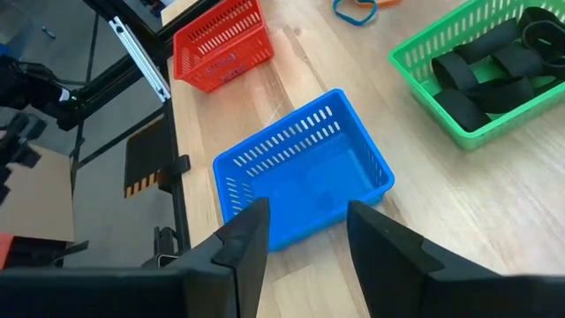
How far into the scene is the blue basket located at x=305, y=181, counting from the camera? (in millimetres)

310

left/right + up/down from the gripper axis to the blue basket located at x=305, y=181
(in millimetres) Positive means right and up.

13, -74

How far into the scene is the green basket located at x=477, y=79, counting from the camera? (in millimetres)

253

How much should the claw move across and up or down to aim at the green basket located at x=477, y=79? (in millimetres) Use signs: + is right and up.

162, 35

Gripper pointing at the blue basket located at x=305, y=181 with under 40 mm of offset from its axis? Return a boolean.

false

